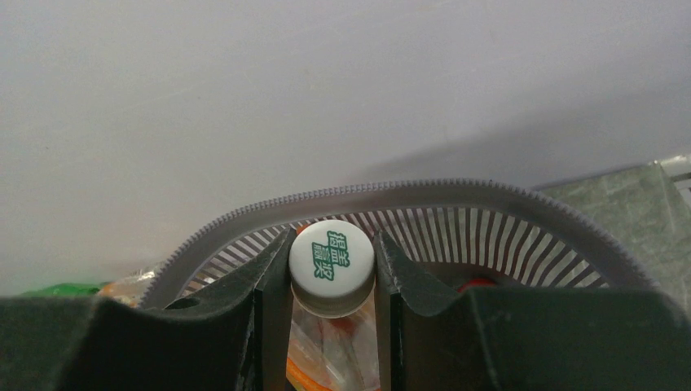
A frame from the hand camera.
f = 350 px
[request] Quick one: depth of the surface at (x=268, y=35)?
[reply] 24.0 centimetres
[request] I'd like the distance from the camera to the surface at (x=345, y=178).
[reply] 39.6 centimetres
[request] Which is the far one, the surface at (x=317, y=232) or the surface at (x=112, y=112)?
[reply] the surface at (x=112, y=112)
